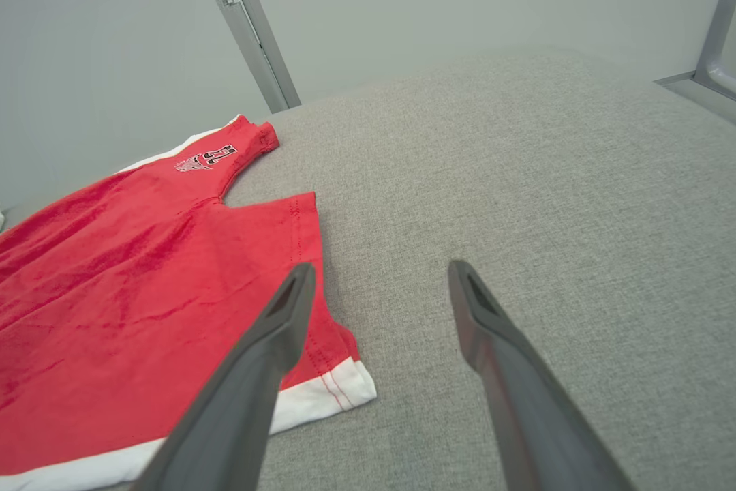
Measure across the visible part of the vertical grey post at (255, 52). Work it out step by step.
Real size ≈ 6.7 cm
Edges: (244, 58), (276, 43)
Apparent size = √((276 - 244)² + (58 - 43)²) = 35 px
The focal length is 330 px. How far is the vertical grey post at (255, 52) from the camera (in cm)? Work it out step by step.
Distance = focal length × real size / apparent size = 330 × 6.7 / 35 = 63.2 cm
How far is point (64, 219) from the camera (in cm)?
30.1
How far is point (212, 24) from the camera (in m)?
0.59
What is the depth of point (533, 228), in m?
0.18
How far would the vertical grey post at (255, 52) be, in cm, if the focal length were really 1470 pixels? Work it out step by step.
Distance = focal length × real size / apparent size = 1470 × 6.7 / 35 = 281.4 cm
